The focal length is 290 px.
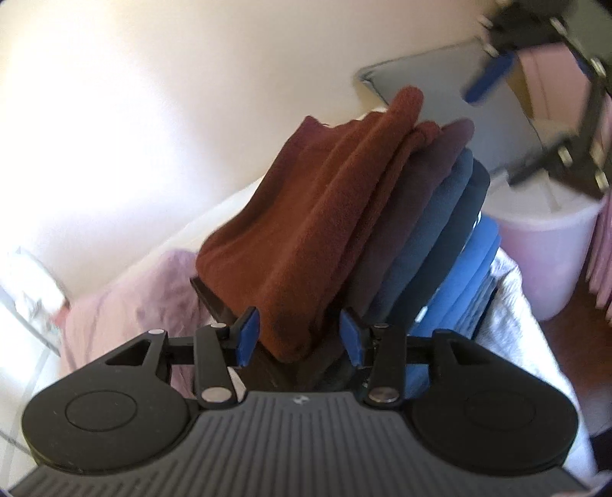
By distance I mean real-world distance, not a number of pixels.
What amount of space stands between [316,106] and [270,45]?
161 millimetres

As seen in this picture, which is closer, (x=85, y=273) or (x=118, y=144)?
(x=118, y=144)

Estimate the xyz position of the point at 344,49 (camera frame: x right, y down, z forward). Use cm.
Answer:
(8.4, -39.3, 46.7)

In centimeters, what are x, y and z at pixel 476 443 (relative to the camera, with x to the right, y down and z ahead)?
(3.5, 4.0, 3.9)

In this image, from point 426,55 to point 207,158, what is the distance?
1.616ft

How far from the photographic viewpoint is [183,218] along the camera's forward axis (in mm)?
622

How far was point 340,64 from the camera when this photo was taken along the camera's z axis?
48.4 cm

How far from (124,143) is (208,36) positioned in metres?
0.293

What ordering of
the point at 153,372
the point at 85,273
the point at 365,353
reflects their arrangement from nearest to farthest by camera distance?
the point at 153,372, the point at 365,353, the point at 85,273

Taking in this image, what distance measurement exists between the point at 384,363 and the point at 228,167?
57.4cm

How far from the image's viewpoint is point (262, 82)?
0.494 m

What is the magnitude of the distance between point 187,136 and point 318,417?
0.601m

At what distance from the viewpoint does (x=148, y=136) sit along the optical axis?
517 mm

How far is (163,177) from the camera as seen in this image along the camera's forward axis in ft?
1.865

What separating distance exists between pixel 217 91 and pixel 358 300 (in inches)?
20.69

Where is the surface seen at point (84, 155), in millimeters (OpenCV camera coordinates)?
(-515, -216, 502)

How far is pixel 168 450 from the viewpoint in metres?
0.040

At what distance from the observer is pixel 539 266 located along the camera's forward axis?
1.212 feet

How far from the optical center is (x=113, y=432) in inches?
1.59

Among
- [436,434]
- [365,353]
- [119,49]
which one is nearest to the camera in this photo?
[436,434]

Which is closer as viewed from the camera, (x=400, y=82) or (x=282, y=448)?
(x=282, y=448)

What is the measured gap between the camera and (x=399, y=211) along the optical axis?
0.465 feet
